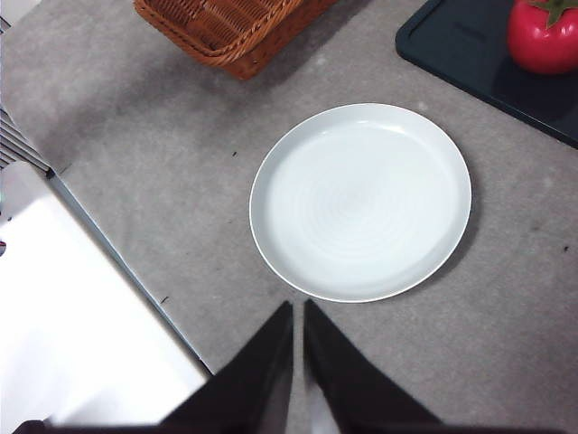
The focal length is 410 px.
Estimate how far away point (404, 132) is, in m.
0.367
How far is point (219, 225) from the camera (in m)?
0.388
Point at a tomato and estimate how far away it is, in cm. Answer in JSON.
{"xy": [544, 33], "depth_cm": 31.6}
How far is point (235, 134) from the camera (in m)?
0.428
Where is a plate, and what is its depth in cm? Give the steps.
Position in the image: (362, 201)
Endpoints: (249, 202), (471, 202)
Apparent size = 471 - 249 = 222 px
Real size ≈ 18.5 cm
Depth = focal length · real size / apparent size = 410 · 18.5 / 222 = 34.2 cm
